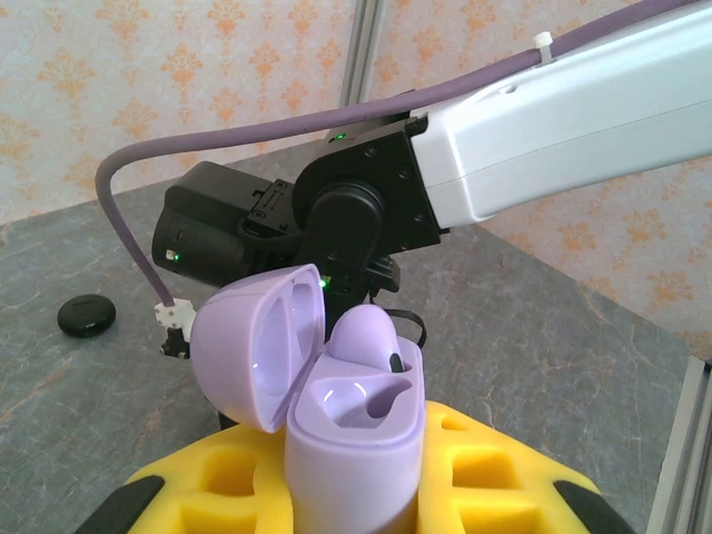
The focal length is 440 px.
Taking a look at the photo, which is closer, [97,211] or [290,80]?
[97,211]

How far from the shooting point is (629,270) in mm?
648

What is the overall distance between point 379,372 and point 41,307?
47.7cm

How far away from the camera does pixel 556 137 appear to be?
17.6 centimetres

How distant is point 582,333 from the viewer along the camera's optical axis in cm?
55.8

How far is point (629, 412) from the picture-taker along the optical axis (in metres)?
0.470

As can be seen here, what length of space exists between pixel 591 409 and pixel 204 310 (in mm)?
506

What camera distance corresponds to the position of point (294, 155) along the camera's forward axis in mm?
801

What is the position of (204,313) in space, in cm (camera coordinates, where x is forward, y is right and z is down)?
(6.6, -2.2, 0.7)

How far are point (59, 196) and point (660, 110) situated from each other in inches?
24.86

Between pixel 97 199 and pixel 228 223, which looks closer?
pixel 228 223

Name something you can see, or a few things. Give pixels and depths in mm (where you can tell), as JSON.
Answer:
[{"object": "green light", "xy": [338, 137], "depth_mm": 212}, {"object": "flat black disc", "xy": [87, 315], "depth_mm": 415}, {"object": "lavender charging case", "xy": [356, 434], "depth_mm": 58}, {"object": "purple cable", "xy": [278, 128]}]

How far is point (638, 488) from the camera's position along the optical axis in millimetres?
399

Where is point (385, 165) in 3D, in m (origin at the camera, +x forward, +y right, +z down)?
(0.188, 0.015, -0.044)

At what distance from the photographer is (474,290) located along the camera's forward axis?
1.922 ft

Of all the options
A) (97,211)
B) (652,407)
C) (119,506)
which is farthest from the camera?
(97,211)

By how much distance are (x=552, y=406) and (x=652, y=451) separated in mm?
101

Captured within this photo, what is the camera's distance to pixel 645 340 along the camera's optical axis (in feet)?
1.869
